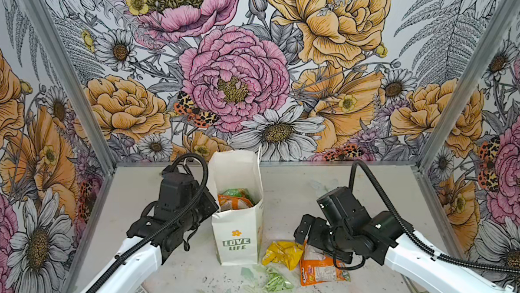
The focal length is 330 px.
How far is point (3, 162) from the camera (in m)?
0.746
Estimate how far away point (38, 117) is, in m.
0.866
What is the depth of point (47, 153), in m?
0.910
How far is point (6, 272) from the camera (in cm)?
75.6
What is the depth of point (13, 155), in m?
0.777
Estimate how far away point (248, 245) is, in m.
0.894
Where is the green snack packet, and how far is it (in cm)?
(242, 192), 98.3 cm
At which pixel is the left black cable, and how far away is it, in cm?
(206, 184), 62.5 cm
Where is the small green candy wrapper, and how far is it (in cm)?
(275, 281), 89.5 cm
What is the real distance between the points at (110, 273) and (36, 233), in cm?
51.6
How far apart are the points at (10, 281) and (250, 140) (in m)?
0.805
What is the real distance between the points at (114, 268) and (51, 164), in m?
0.586
